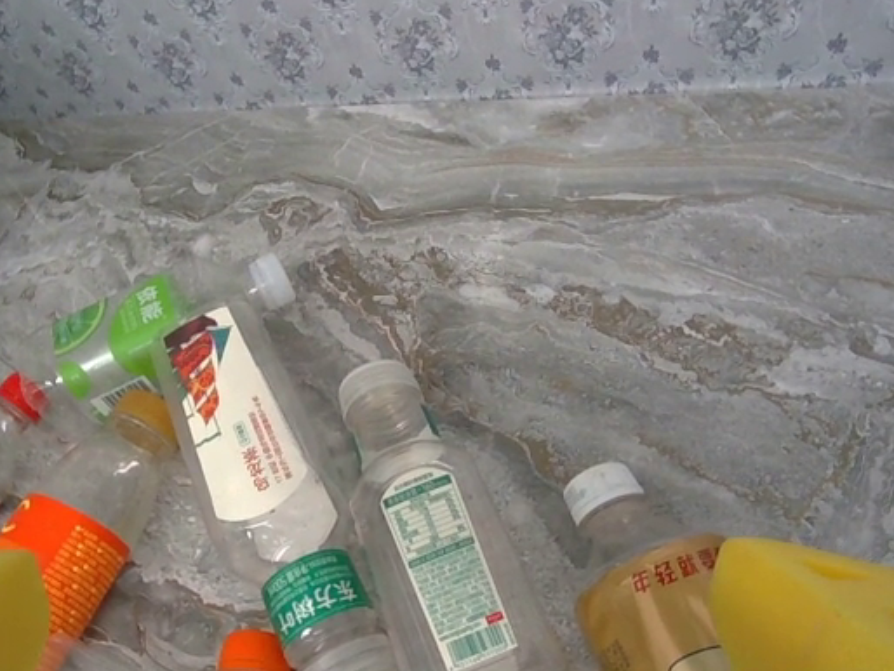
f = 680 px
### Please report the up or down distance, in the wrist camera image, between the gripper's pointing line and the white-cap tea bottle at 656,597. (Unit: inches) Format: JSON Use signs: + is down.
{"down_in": 4.2}

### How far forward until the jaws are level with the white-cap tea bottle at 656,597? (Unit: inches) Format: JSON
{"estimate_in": 3.7}

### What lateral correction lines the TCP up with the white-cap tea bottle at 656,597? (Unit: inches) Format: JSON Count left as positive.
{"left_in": -3.7}

